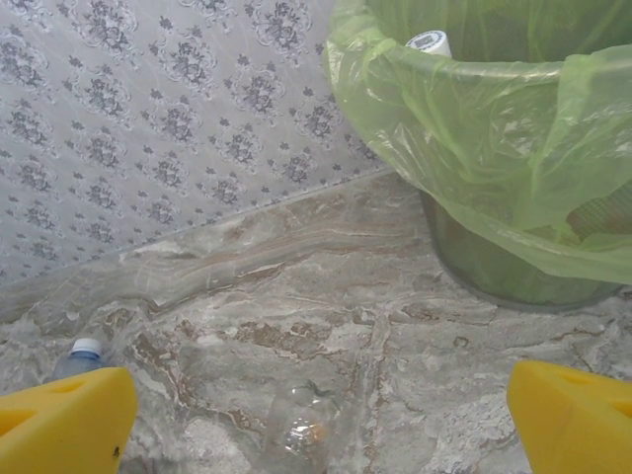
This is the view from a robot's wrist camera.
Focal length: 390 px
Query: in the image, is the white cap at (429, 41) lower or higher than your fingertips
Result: The white cap at (429, 41) is higher in the image.
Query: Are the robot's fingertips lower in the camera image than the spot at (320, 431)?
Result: No.
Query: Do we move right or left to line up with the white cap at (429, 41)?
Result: Looks like right.
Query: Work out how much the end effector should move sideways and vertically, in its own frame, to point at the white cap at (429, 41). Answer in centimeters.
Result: In the gripper frame, pointing the fingers straight at the white cap at (429, 41) calls for a shift of 7.6 cm to the right and 8.1 cm up.
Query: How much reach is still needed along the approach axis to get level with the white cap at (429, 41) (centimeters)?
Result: Something like 22.5 cm.
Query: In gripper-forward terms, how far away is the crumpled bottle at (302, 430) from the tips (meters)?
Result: Roughly 0.193 m ahead of the tips.
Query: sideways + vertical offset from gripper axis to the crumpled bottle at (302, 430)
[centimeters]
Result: It's 1.5 cm to the left and 26.2 cm down.
